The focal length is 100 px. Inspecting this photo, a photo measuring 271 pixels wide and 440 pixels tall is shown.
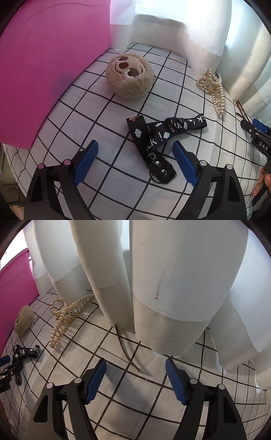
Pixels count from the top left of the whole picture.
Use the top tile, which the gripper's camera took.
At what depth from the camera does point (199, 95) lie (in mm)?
171

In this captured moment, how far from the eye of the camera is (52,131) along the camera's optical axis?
0.131 meters

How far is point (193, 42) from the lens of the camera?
0.462 ft

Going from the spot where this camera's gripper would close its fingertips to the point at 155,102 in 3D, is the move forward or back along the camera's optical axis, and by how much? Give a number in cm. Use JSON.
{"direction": "forward", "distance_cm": 2.9}

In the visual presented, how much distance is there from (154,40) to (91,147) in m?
0.282

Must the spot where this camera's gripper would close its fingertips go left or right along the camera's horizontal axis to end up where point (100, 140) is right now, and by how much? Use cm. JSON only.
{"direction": "left", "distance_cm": 4.7}

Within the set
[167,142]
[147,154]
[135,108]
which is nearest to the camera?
[147,154]

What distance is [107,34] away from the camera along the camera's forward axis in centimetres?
17.9

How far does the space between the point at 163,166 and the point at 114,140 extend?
2.84 inches

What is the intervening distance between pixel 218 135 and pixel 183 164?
0.119m

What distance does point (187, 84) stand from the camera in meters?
0.181

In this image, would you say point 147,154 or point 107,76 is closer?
point 147,154

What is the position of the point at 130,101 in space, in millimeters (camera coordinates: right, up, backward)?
(-7, 18, -159)

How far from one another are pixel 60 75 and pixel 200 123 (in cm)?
22.7

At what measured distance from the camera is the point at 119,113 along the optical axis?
15.0 centimetres

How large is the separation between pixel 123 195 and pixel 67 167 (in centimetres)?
8.5

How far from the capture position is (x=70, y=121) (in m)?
0.140

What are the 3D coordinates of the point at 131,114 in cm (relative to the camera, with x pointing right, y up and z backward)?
(-0.6, -0.1, -15.0)

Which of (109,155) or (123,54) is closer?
(109,155)

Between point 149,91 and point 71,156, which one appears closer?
point 71,156

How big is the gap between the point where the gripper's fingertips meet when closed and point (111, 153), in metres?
0.035

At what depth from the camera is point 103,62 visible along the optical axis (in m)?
0.197

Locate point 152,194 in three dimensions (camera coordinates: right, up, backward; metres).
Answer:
(0.023, -0.106, -0.103)

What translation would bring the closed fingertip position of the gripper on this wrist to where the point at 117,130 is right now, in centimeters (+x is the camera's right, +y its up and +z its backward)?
(-2.4, 1.1, -0.8)

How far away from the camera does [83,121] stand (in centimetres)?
14.2

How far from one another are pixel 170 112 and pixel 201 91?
0.306 feet

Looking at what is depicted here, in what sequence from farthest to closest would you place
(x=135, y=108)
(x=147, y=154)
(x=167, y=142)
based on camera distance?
(x=135, y=108), (x=167, y=142), (x=147, y=154)
